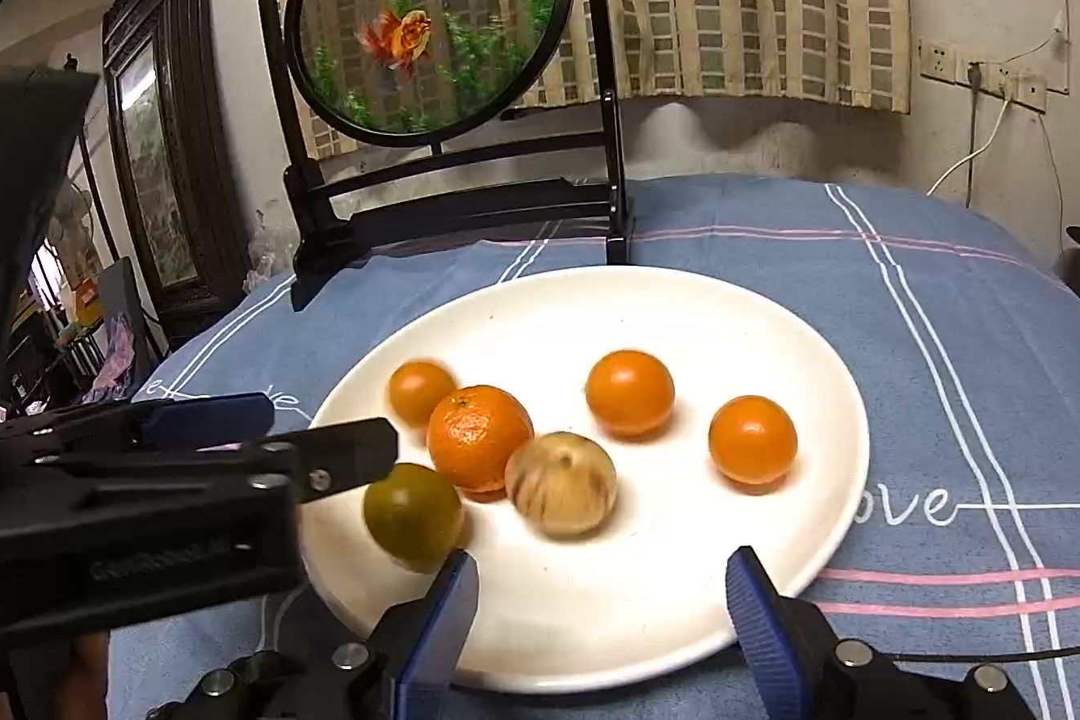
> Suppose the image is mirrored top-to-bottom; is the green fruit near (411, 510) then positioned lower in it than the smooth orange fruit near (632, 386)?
no
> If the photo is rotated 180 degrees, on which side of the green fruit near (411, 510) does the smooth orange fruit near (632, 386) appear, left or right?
left
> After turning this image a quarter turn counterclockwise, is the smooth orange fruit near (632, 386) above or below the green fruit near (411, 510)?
above
